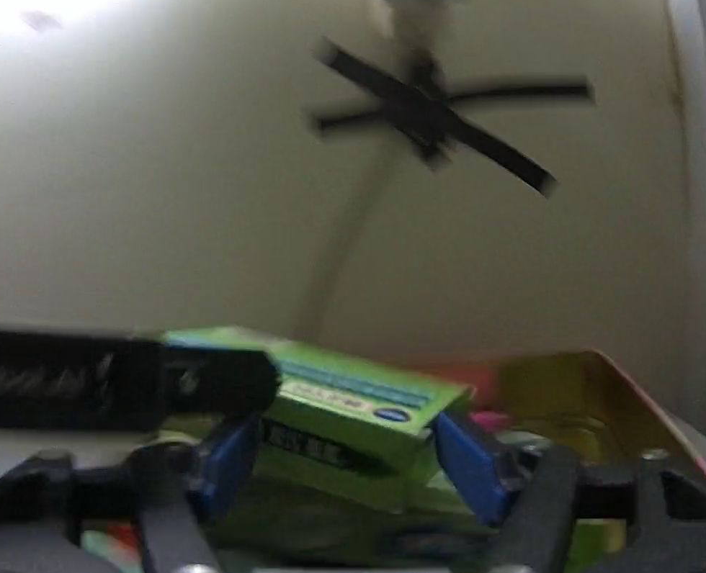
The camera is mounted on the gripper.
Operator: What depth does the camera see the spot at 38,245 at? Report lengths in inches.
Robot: 15 inches or so.
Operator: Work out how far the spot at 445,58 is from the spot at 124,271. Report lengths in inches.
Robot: It's about 12 inches.
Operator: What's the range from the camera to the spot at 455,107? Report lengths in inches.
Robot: It's roughly 15 inches from the lens.
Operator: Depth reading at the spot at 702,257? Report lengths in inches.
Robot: Around 16 inches.
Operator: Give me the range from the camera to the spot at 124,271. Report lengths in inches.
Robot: About 15 inches from the camera.
